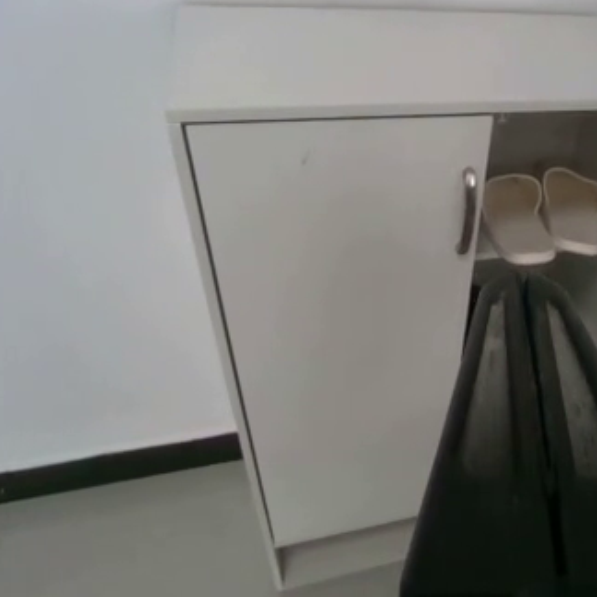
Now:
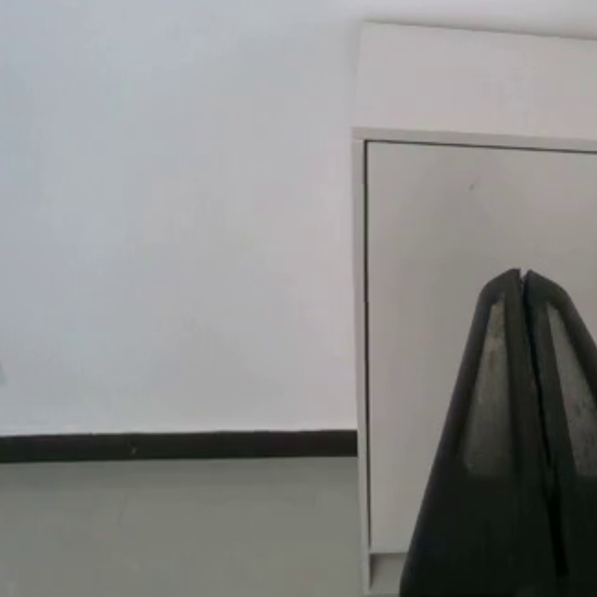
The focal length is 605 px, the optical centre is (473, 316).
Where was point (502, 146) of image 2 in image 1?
[326, 118]
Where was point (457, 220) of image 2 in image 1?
[295, 196]
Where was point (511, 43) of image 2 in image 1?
[337, 18]
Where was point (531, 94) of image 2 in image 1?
[355, 66]
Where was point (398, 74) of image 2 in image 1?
[216, 56]
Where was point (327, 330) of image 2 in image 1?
[199, 332]
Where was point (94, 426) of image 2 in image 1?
out of view
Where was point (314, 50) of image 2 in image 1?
[130, 40]
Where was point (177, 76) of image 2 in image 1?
out of view
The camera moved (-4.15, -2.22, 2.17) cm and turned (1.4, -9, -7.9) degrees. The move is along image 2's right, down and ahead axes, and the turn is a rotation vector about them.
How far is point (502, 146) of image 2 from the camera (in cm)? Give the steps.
Same point in image 1: (326, 118)
Lens distortion: small
Corrected for the turn = (326, 118) rotated by (-1.4, 9, 7.9) degrees = (451, 127)
Disparity in x = 451 − 502 = -51 px
Pixels from centre = 451 − 473 = -22 px
Depth = (focal length × move right − pixels from centre × move ahead) ÷ disparity = (605 × (-4.15) − (-22) × 2.17) ÷ (-51) = (-2510.75 − (-47.74)) ÷ (-51) = -2463.01 ÷ (-51) = 48.3 cm
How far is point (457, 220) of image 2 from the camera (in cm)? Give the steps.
Same point in image 1: (295, 196)
Lens distortion: small
Corrected for the turn = (295, 196) rotated by (-1.4, 9, 7.9) degrees = (411, 199)
Disparity in x = 411 − 457 = -46 px
Pixels from centre = 411 − 473 = -62 px
Depth = (focal length × move right − pixels from centre × move ahead) ÷ disparity = (605 × (-4.15) − (-62) × 2.17) ÷ (-46) = (-2510.75 − (-134.54)) ÷ (-46) = -2376.21 ÷ (-46) = 51.7 cm
